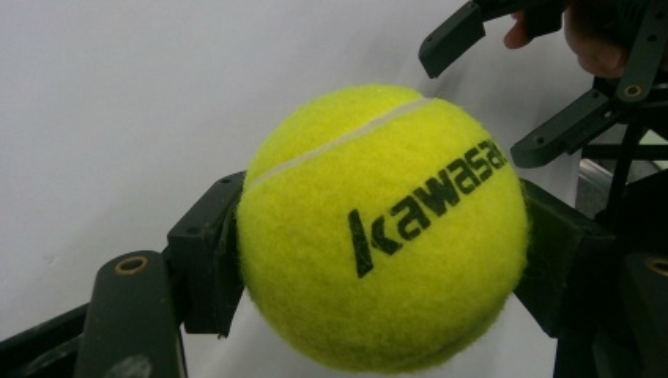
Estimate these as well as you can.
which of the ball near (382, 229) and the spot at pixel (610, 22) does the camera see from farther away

The spot at pixel (610, 22)

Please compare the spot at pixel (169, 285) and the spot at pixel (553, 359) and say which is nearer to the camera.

The spot at pixel (169, 285)

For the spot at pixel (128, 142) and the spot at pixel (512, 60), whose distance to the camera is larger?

The spot at pixel (512, 60)

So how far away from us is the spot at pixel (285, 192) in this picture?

Around 5.1 cm

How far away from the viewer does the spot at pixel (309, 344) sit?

Around 5.4 cm

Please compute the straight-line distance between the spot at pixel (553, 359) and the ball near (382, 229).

Around 20.1 cm

